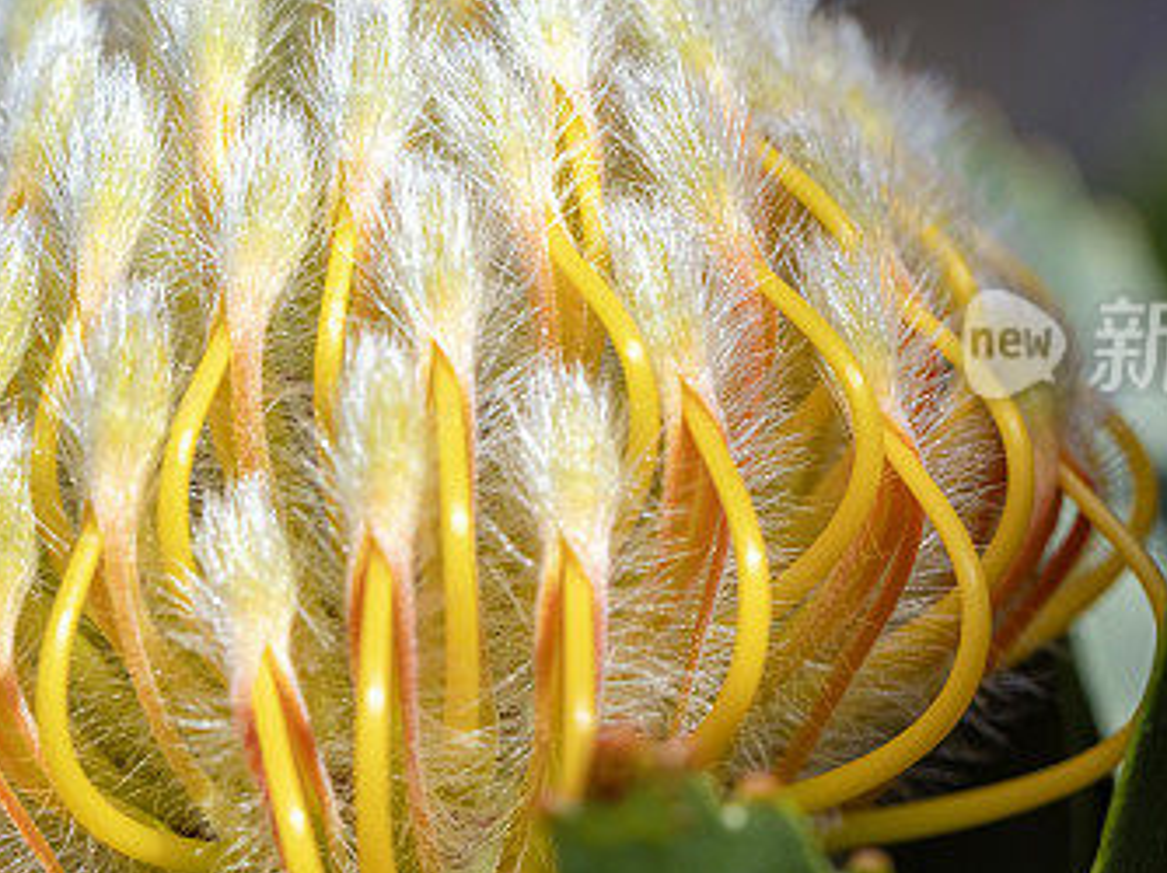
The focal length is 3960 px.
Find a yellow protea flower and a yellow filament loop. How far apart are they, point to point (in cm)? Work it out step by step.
Yellow protea flower: at (358, 445), depth ≈ 19.9 cm
Yellow filament loop: at (945, 347), depth ≈ 21.0 cm
Difference across the image ≈ 3.2 cm
Depth difference = 21.0 − 19.9 = 1.1 cm
Straight-line distance = √(difference across the image² + depth difference²) = √(3.2² + 1.1²) = 3.4 cm
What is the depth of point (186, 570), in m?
0.203
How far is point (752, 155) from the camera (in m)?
0.210
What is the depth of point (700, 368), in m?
0.202
